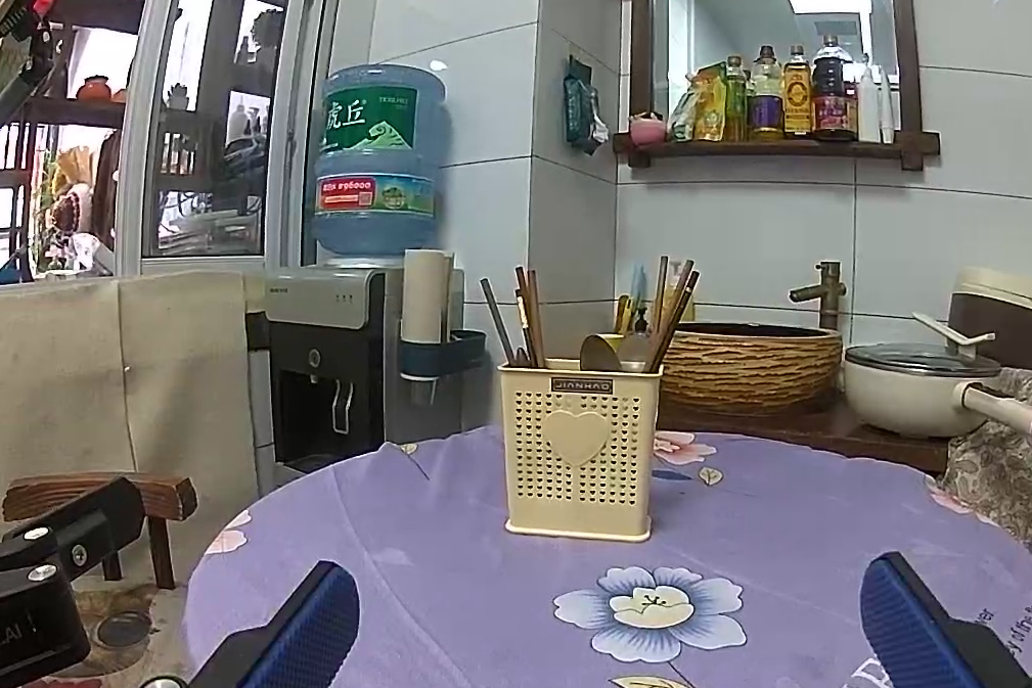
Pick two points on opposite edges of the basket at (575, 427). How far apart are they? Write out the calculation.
Real size ≈ 13.0 cm
Edge pixels: (505, 444), (652, 455)
Size in the image = √((652 - 505)² + (455 - 444)²) = 147 px
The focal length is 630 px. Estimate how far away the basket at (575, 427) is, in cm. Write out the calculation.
Depth = focal length · real size / size in the image = 630 · 13.0 / 147 = 55.7 cm
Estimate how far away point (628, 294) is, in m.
1.562
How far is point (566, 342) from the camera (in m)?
1.366
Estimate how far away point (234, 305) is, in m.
1.105
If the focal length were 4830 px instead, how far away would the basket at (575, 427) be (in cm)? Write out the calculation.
Depth = focal length · real size / size in the image = 4830 · 13.0 / 147 = 427.1 cm
